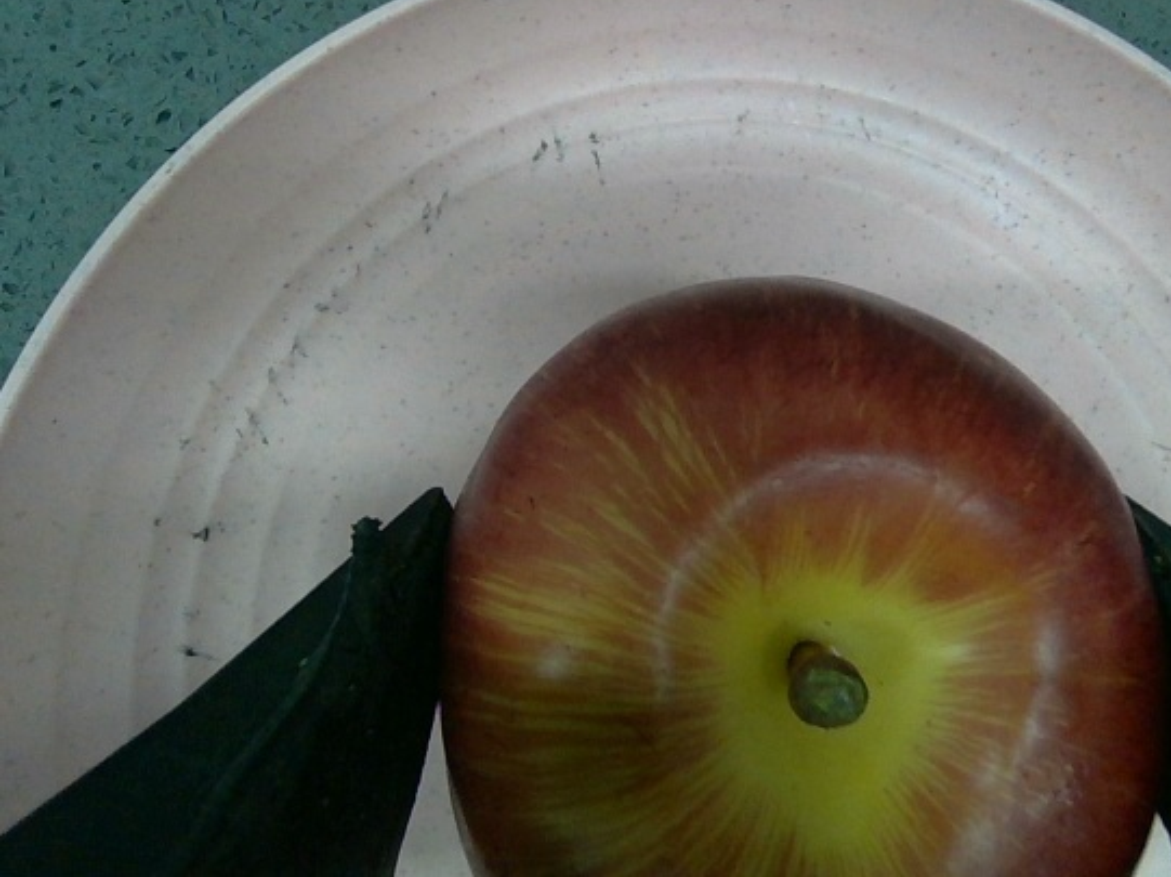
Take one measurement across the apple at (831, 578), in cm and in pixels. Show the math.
Real span: about 6.5 cm
Edges: (449, 578), (1148, 578)
Span in pixels = 1148 - 449 = 699 px
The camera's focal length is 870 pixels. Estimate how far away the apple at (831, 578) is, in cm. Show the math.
Distance = focal length * real span / span in pixels = 870 * 6.5 / 699 = 8.1 cm
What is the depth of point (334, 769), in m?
0.07
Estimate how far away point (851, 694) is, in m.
0.07
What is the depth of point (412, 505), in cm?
9.2
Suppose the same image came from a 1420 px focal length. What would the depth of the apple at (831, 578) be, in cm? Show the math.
Distance = focal length * real span / span in pixels = 1420 * 6.5 / 699 = 13.2 cm
